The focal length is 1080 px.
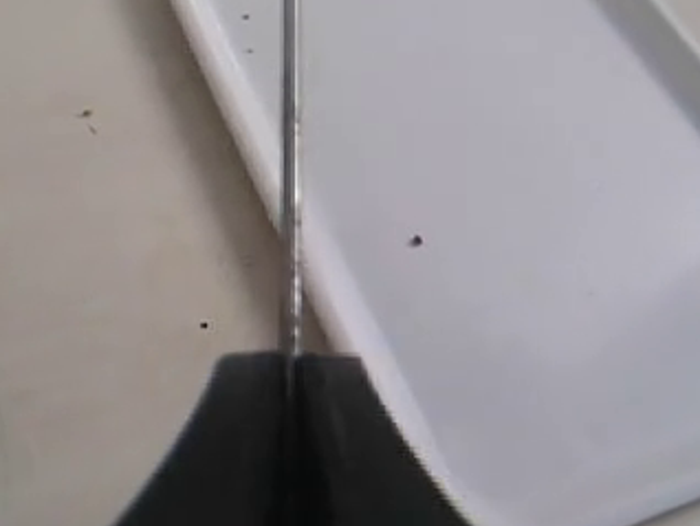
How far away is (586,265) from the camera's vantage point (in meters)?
0.359

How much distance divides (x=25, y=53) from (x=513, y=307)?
183mm

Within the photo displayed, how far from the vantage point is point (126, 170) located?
0.343 meters

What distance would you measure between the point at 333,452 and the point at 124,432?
0.211m

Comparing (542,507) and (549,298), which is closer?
(542,507)

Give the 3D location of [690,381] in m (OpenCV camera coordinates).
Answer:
(0.103, 0.035, 0.343)

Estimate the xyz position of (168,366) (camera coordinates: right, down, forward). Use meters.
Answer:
(-0.051, 0.029, 0.308)

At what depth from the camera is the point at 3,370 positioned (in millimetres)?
297

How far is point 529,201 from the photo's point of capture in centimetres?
36.9

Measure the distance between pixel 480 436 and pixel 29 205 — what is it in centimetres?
15.0

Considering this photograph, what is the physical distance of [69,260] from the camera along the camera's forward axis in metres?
0.320

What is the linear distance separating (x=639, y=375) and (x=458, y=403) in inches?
2.34

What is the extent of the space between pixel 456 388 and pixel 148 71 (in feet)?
0.492

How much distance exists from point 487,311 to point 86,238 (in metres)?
0.125

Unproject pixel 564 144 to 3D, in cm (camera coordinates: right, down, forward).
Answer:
(7.6, -4.2, 38.8)

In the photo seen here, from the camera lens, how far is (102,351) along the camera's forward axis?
30.7 cm

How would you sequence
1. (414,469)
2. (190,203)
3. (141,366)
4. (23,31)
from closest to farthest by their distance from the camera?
(414,469)
(141,366)
(190,203)
(23,31)

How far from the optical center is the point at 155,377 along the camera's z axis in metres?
0.306

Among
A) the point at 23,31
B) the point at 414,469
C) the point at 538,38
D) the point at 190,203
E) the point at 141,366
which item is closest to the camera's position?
the point at 414,469

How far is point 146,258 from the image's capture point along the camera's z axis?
1.071 ft

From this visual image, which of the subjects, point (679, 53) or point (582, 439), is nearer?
point (582, 439)

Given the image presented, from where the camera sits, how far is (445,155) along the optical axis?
0.373 metres

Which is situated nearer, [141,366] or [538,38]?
[141,366]
